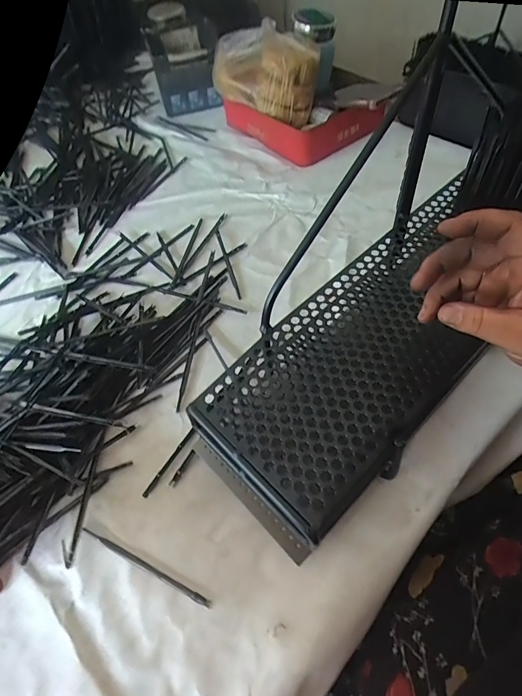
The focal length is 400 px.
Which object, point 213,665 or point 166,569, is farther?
point 166,569

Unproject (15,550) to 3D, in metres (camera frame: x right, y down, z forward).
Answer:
(-0.221, 0.182, 0.363)

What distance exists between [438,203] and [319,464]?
1.059 feet

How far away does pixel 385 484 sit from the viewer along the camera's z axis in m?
0.363

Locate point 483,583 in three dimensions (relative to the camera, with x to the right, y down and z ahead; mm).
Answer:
(162, 171, 293)

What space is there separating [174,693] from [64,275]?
48.2 cm

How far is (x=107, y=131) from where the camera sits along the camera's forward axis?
30.05 inches

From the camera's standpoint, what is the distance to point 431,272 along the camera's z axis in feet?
0.962

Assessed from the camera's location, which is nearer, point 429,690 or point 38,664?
point 429,690

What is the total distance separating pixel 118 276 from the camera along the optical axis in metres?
0.537

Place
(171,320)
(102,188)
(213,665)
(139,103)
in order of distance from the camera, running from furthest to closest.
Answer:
(139,103) > (102,188) > (171,320) > (213,665)

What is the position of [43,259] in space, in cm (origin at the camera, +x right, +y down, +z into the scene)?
(-31.0, -12.6, 57.5)

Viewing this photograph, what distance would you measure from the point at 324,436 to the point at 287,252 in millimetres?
298

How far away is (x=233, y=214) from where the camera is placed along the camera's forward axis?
600 millimetres

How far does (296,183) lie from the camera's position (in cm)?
60.7

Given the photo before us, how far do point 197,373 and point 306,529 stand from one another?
212 millimetres

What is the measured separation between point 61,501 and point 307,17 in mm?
761

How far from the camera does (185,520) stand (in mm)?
366

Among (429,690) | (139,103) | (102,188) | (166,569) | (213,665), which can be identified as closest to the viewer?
(429,690)

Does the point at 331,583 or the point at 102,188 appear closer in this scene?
the point at 331,583

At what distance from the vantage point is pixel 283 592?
32.9 centimetres

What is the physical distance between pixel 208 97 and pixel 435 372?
2.310 ft

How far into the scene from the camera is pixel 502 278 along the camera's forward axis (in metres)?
0.283
